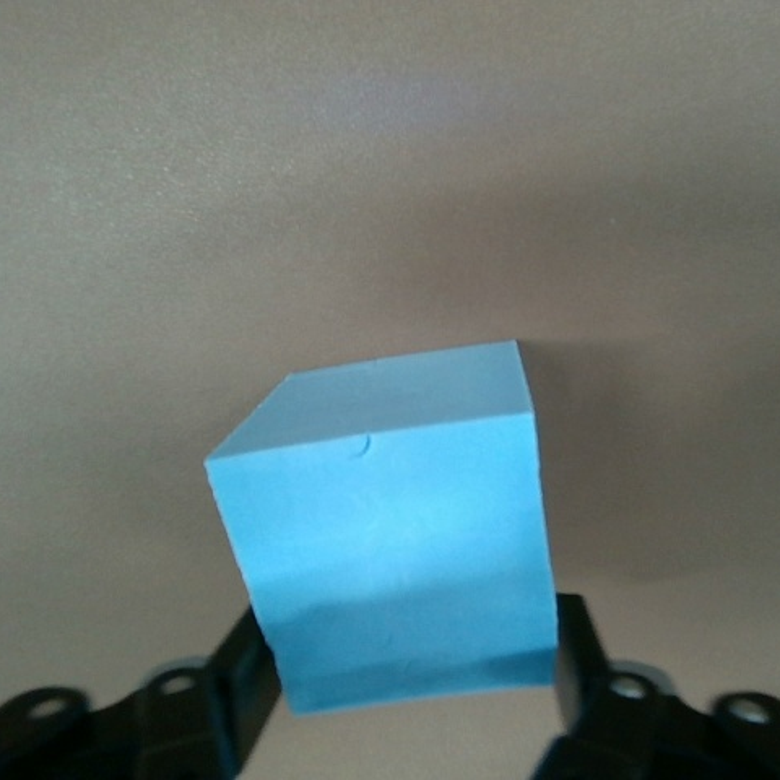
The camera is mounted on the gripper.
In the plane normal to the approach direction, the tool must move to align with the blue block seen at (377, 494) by 0.7 cm to the left and 4.5 cm up.
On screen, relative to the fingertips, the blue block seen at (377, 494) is higher.
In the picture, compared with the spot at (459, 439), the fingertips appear lower.
